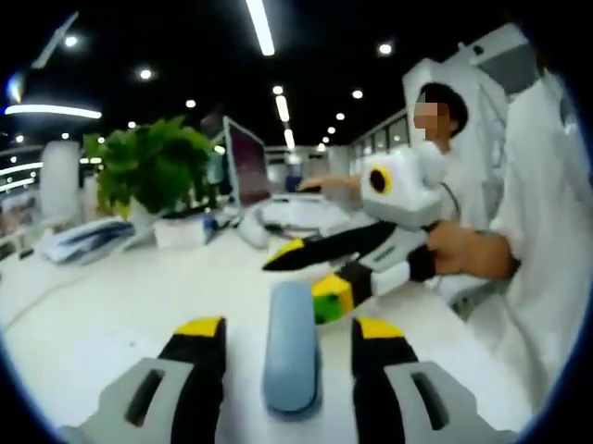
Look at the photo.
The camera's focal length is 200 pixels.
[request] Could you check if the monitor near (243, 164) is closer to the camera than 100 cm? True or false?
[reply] true
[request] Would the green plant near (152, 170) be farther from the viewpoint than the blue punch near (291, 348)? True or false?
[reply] true
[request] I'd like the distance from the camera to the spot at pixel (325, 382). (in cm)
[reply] 9 cm
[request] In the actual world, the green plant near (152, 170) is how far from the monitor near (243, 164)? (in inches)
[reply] 10 in
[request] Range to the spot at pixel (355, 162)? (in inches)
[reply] 227 in
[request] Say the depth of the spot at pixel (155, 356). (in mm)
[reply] 88 mm
